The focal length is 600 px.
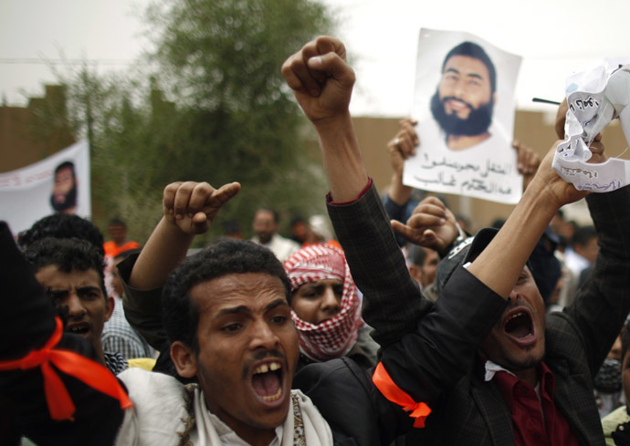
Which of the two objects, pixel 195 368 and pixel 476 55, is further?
pixel 476 55

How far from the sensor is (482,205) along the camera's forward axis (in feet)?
83.5

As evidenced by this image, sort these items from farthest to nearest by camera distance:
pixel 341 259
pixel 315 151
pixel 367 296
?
pixel 315 151 > pixel 341 259 > pixel 367 296

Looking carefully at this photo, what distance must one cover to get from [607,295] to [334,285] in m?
1.34

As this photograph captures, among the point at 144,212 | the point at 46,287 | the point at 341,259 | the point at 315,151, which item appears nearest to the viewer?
the point at 46,287

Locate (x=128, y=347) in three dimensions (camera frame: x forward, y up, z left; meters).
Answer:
(3.42, -0.71, 1.07)

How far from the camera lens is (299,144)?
593 inches

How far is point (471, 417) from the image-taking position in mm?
1931

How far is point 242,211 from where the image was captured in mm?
14266

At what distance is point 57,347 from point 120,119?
12856mm

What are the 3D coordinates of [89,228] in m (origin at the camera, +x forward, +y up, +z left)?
(3.22, -0.03, 1.22)

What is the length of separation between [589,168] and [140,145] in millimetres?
12971

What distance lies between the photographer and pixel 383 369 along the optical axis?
74.9 inches

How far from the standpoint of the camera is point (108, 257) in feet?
18.8

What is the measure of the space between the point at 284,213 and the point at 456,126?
11.3 m

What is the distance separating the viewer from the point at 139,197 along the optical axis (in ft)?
43.3

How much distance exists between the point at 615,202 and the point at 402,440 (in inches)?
46.6

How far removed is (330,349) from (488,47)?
1.94 metres

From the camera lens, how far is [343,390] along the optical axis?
1.94 meters

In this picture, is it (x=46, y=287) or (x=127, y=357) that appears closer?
(x=46, y=287)

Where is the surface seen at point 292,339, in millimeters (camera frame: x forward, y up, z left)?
(1831, -358, 69)

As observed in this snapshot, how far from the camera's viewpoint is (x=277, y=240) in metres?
9.00

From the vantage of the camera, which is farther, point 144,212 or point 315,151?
point 315,151
